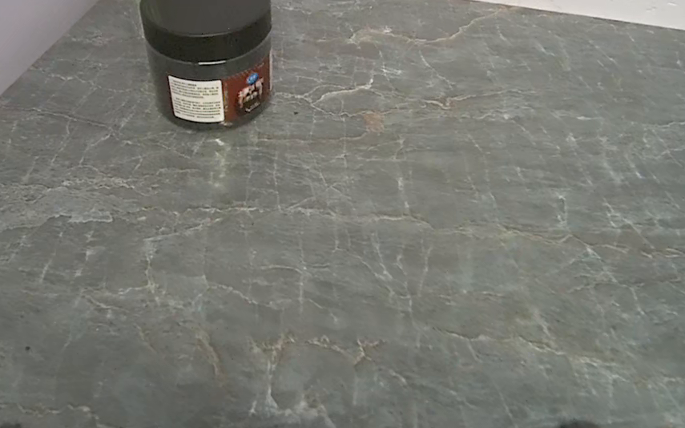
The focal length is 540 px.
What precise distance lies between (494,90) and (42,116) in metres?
0.270

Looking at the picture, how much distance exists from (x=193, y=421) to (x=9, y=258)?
11.1 cm

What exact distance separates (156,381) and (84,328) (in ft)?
0.124

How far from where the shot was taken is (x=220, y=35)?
251 millimetres

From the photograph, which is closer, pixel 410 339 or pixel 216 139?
pixel 410 339

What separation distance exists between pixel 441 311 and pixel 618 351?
6.8 cm

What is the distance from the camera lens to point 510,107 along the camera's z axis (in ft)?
1.075

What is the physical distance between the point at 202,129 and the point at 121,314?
107 millimetres

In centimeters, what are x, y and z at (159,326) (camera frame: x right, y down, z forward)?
(-7.4, 4.2, 21.6)

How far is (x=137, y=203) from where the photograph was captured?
253 millimetres

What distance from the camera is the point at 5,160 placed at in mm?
263

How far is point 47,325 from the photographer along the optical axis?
0.210 m

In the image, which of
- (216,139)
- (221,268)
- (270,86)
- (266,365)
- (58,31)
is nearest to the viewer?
(266,365)

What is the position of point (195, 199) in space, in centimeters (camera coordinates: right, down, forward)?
(-7.3, -0.7, 25.9)

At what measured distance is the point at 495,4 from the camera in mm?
409

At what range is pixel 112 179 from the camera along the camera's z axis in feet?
0.858

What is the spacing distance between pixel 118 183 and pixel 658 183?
276mm

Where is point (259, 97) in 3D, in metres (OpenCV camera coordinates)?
(-0.046, -0.061, 0.291)

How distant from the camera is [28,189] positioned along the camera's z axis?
25.2 cm

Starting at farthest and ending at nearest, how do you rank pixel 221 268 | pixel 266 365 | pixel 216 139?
pixel 216 139 > pixel 221 268 > pixel 266 365

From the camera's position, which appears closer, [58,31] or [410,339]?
[410,339]

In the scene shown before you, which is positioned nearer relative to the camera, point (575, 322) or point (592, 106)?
point (575, 322)

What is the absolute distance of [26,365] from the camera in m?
0.199
